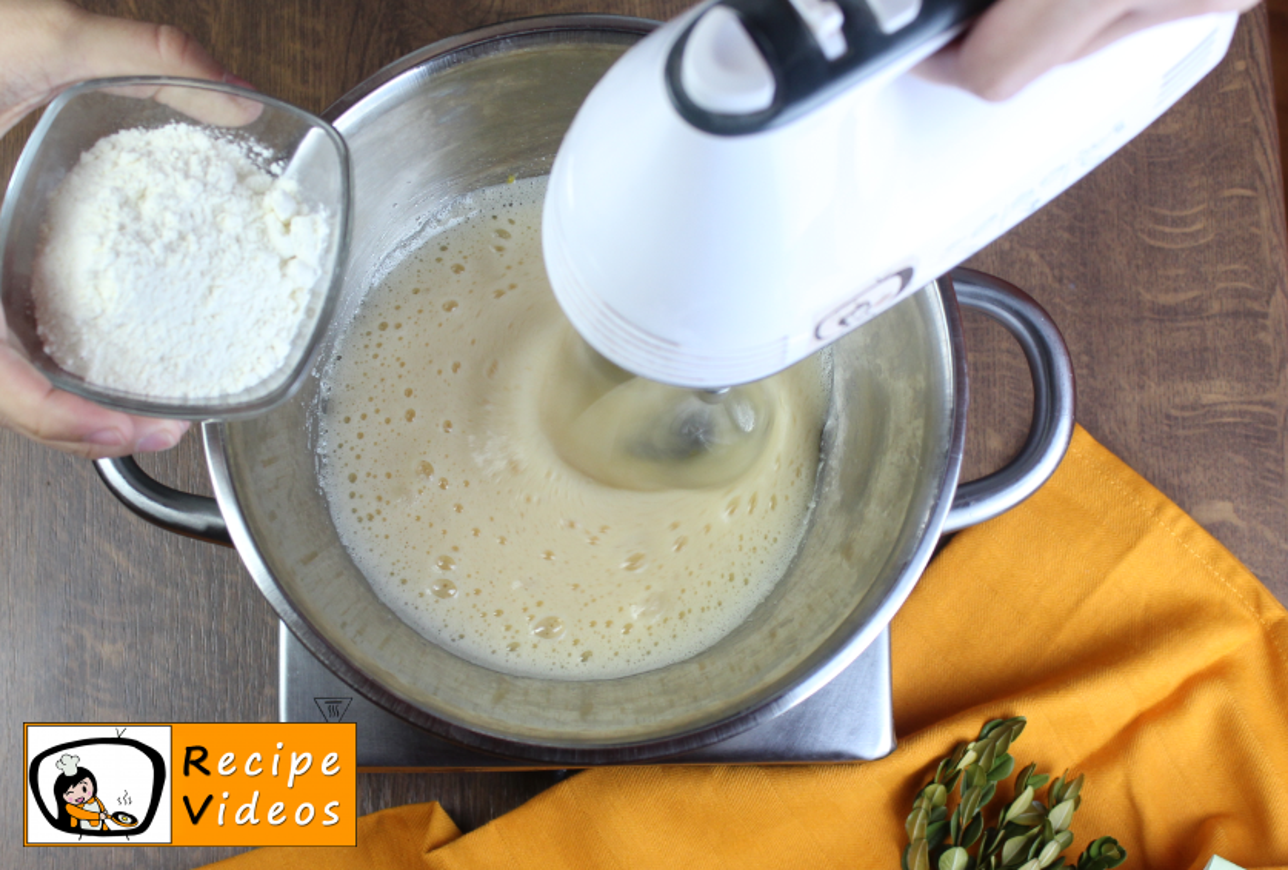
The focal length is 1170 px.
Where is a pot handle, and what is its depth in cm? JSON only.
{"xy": [1045, 401], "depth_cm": 39.6}
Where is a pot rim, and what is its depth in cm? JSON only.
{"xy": [634, 747], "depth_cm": 35.2}
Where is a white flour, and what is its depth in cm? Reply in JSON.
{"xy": [174, 265], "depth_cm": 33.8}
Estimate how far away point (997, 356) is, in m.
0.49
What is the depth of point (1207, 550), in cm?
48.7
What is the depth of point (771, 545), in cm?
44.6
